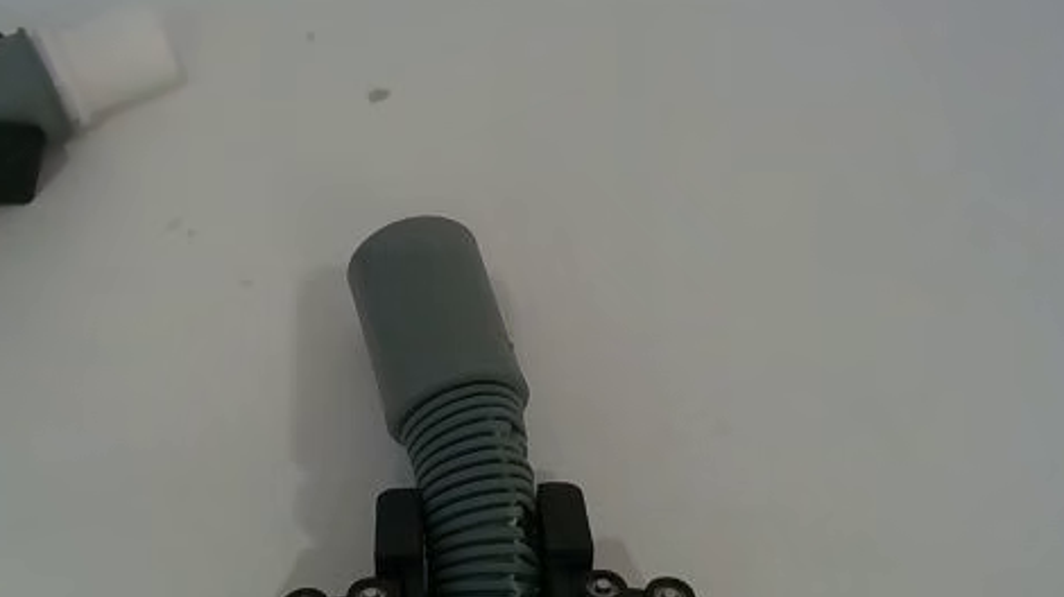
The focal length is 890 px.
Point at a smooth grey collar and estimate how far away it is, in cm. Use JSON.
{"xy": [426, 306], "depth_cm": 16.8}
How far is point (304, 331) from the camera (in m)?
0.178
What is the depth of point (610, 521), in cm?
16.1
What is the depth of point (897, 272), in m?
0.183
